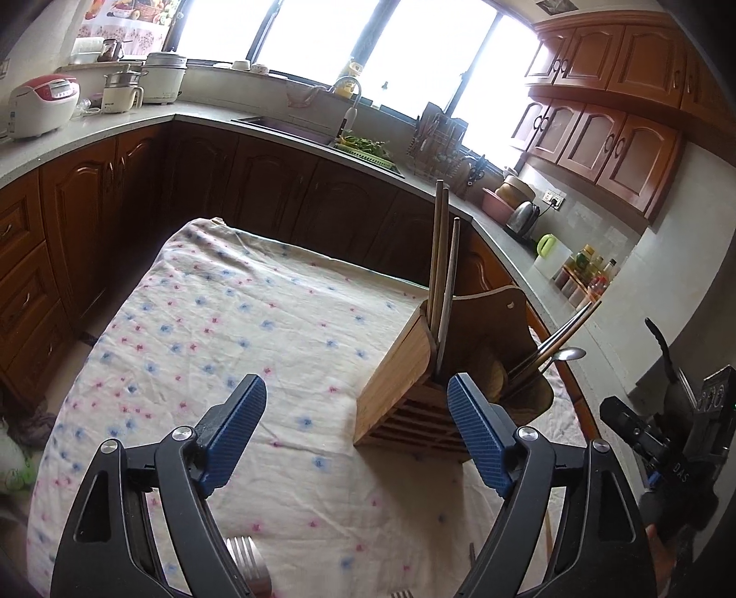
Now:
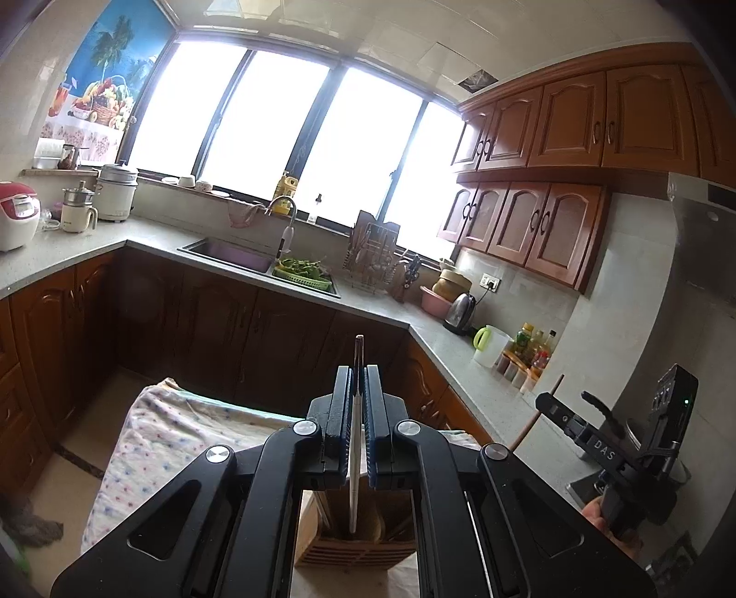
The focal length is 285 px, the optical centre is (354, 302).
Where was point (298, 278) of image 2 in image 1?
[361, 153]
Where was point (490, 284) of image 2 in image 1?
[553, 201]
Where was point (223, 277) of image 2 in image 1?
[281, 145]
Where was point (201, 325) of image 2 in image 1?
[251, 196]
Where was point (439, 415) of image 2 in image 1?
hidden
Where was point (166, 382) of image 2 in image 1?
[213, 220]
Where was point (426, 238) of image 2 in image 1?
[492, 143]
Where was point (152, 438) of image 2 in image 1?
[186, 270]
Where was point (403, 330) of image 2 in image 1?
[465, 222]
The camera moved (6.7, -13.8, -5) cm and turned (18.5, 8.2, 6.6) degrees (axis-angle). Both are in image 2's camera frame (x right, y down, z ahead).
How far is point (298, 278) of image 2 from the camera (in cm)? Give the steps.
Same point in image 1: (361, 153)
Lens distortion: too large to triangulate
Depth ≈ 131.0 cm
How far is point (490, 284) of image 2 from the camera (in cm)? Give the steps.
Same point in image 1: (553, 201)
Lens distortion: too large to triangulate
Depth ≈ 163.9 cm
